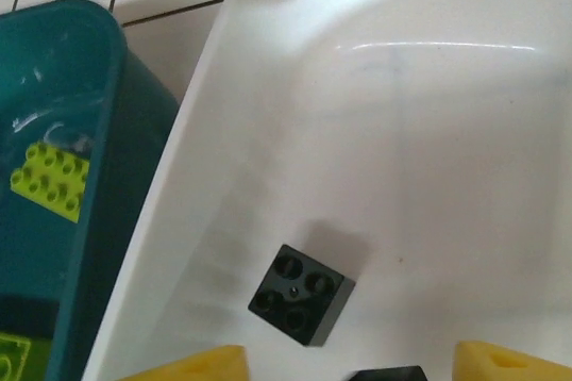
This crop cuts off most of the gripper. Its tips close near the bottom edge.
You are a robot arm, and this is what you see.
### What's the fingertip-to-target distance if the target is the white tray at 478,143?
130 millimeters.

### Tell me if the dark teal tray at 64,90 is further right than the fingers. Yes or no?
No.

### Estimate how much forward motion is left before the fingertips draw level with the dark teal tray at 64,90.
194 millimeters along the approach axis.

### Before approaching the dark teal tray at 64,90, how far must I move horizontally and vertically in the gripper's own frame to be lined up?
You'd move 173 millimeters left and 24 millimeters up.

